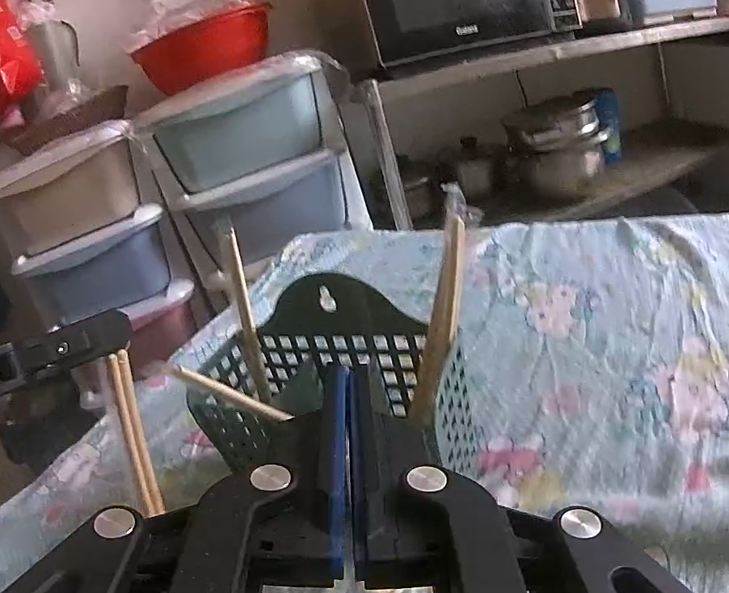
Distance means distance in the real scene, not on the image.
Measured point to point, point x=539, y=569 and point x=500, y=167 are 115 cm apart.
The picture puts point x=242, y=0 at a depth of 76 cm.
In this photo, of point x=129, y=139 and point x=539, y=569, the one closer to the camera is point x=539, y=569.
